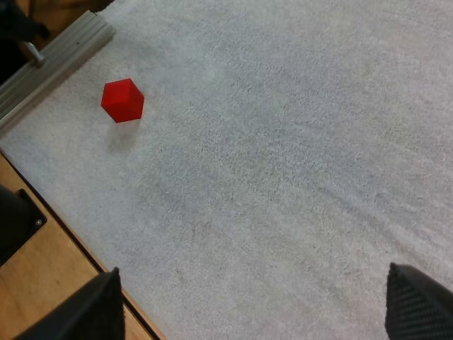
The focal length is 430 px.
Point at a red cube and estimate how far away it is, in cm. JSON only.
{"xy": [123, 99], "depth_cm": 56.5}
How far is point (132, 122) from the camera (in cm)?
59.6
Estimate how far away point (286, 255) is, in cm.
43.2
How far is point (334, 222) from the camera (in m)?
0.433
